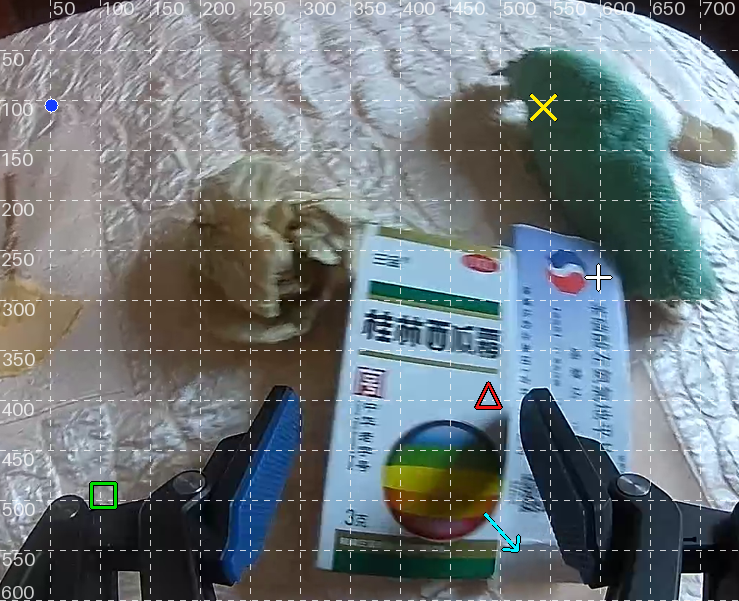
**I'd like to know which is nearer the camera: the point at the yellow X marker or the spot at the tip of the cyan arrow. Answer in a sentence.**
The closer one is the spot at the tip of the cyan arrow.

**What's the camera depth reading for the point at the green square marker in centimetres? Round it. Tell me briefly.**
12 centimeters from the camera.

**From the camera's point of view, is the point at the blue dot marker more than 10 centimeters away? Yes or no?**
yes

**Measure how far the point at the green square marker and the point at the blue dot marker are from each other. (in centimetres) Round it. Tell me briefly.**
Looks like 19 centimeters.

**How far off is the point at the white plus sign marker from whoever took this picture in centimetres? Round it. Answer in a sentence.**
I'd estimate 15 centimeters.

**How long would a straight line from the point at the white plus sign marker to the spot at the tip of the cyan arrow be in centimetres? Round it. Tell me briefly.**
roughly 10 centimeters

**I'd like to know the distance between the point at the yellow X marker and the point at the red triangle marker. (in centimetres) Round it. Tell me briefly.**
approx 12 centimeters

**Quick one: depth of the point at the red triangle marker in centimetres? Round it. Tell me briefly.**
Looks like 12 centimeters.

